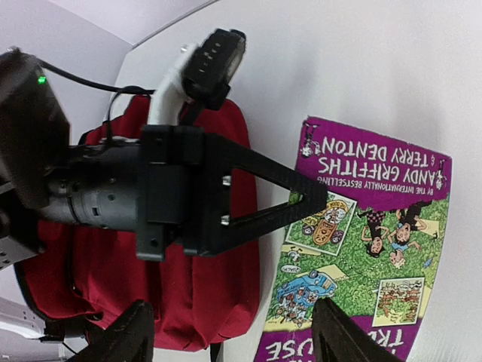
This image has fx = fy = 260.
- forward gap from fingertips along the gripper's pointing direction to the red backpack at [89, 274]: 95 millimetres
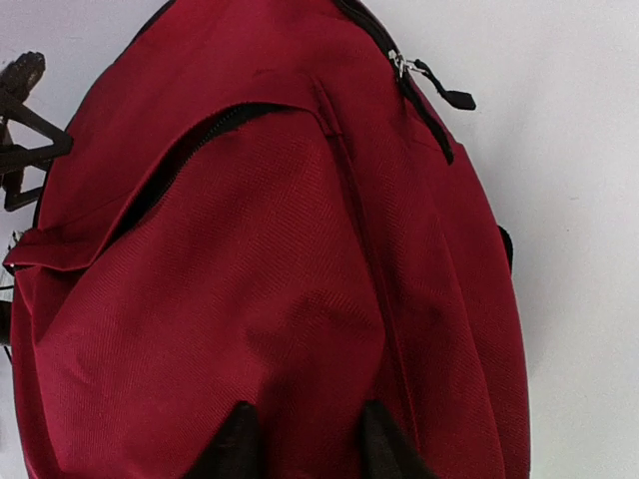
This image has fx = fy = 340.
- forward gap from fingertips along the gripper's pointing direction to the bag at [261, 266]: 22 millimetres
